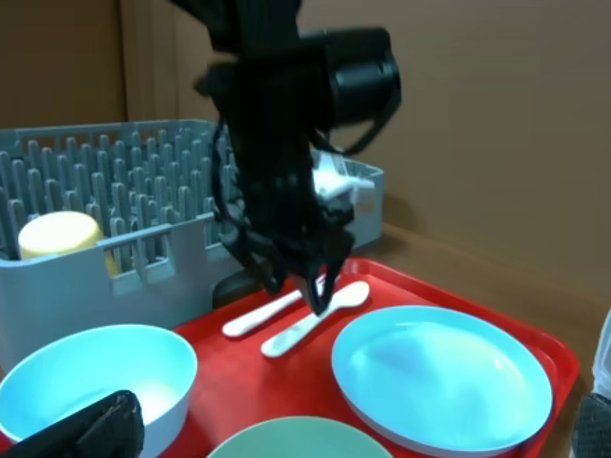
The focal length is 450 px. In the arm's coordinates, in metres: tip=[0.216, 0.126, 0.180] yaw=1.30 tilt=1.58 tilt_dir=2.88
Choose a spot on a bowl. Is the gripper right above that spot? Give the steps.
Bowl: at (135, 358)
Where the gripper would land: below the image
Offset right in the image ≈ -0.157 m
Offset up in the image ≈ 0.207 m
Image right, in the arm's axes = (cos(yaw), sin(yaw)) = (cos(1.30), sin(1.30)) = (0.267, 0.964)
Image up, in the arm's axes = (-sin(yaw), cos(yaw)) = (-0.964, 0.267)
Move = offset right · image right + offset up · image up = -0.157 · (0.267, 0.964) + 0.207 · (-0.964, 0.267) = (-0.241, -0.096) m
New position = tip + move = (0.216, 0.126) + (-0.241, -0.096) = (-0.025, 0.030) m
Length of the move = √((-0.241)² + (-0.096)²) = 0.259 m
Lined up (within 0.02 m)? 0.259 ≥ 0.02, so no
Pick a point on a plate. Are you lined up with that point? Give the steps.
Plate: at (440, 379)
Where the gripper would land: below the image
Offset right in the image ≈ 0.089 m
Offset up in the image ≈ 0.241 m
Image right, in the arm's axes = (cos(yaw), sin(yaw)) = (cos(1.30), sin(1.30)) = (0.267, 0.964)
Image up, in the arm's axes = (-sin(yaw), cos(yaw)) = (-0.964, 0.267)
Move = offset right · image right + offset up · image up = 0.089 · (0.267, 0.964) + 0.241 · (-0.964, 0.267) = (-0.209, 0.150) m
New position = tip + move = (0.216, 0.126) + (-0.209, 0.150) = (0.007, 0.276) m
Length of the move = √((-0.209)² + 0.150²) = 0.257 m
Lined up (within 0.02 m)? 0.257 ≥ 0.02, so no
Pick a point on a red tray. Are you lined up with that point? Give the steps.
Red tray: at (253, 389)
Where the gripper would land: below the image
Offset right in the image ≈ -0.068 m
Offset up in the image ≈ 0.214 m
Image right, in the arm's axes = (cos(yaw), sin(yaw)) = (cos(1.30), sin(1.30)) = (0.267, 0.964)
Image up, in the arm's axes = (-sin(yaw), cos(yaw)) = (-0.964, 0.267)
Move = offset right · image right + offset up · image up = -0.068 · (0.267, 0.964) + 0.214 · (-0.964, 0.267) = (-0.224, -0.008) m
New position = tip + move = (0.216, 0.126) + (-0.224, -0.008) = (-0.008, 0.118) m
Length of the move = √((-0.224)² + (-0.008)²) = 0.224 m
Lined up (within 0.02 m)? 0.224 ≥ 0.02, so no
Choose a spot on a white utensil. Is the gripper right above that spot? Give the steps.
White utensil: at (352, 296)
Where the gripper would land: below the image
Offset right in the image ≈ 0.008 m
Offset up in the image ≈ 0.359 m
Image right, in the arm's axes = (cos(yaw), sin(yaw)) = (cos(1.30), sin(1.30)) = (0.267, 0.964)
Image up, in the arm's axes = (-sin(yaw), cos(yaw)) = (-0.964, 0.267)
Move = offset right · image right + offset up · image up = 0.008 · (0.267, 0.964) + 0.359 · (-0.964, 0.267) = (-0.344, 0.104) m
New position = tip + move = (0.216, 0.126) + (-0.344, 0.104) = (-0.128, 0.230) m
Length of the move = √((-0.344)² + 0.104²) = 0.359 m
Lined up (within 0.02 m)? 0.359 ≥ 0.02, so no
